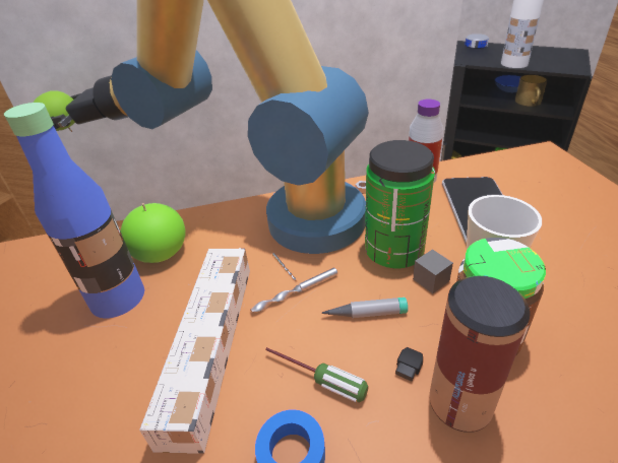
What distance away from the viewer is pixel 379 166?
1.388ft

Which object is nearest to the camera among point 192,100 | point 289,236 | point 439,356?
point 439,356

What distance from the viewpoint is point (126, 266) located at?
1.504ft

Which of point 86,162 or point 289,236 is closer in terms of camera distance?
point 289,236

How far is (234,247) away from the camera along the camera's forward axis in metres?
0.55

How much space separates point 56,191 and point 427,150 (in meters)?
0.36

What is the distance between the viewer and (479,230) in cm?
41.0

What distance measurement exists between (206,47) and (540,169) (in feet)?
2.14

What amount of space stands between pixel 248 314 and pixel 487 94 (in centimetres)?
148.3

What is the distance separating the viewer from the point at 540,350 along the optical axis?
40.6cm

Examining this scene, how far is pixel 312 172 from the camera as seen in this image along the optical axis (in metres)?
0.45

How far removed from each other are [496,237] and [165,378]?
325 millimetres

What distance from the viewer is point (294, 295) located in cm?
48.0

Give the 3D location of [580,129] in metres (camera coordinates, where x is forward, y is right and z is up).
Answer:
(0.708, 0.471, 0.177)

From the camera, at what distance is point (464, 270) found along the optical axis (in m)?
0.38

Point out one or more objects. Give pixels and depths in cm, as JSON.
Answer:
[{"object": "jar", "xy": [397, 202], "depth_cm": 43.3}, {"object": "marker", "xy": [371, 308], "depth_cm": 44.1}, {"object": "screwdriver", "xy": [334, 379], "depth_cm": 37.9}]

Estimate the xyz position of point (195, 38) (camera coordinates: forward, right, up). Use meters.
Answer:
(0.548, -0.151, 0.257)

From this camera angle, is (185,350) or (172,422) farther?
(185,350)
